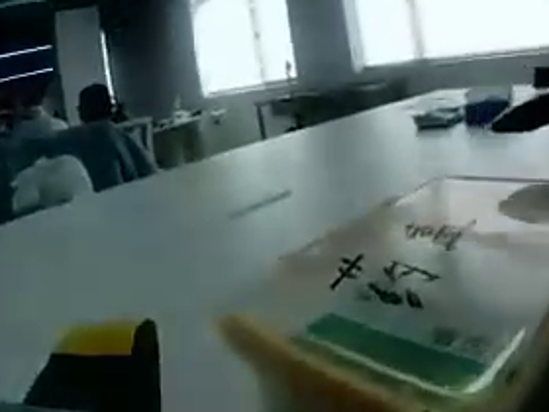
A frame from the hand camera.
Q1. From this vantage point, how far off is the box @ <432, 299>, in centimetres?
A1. About 17.6 centimetres.

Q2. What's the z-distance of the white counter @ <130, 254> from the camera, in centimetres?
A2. About 59.4 centimetres.

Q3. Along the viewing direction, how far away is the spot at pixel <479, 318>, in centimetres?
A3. About 15.1 centimetres.

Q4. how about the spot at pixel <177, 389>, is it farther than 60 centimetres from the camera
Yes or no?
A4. No.

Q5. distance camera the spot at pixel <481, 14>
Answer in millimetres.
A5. About 2011 millimetres.

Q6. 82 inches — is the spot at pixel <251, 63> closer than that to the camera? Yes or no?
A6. No.

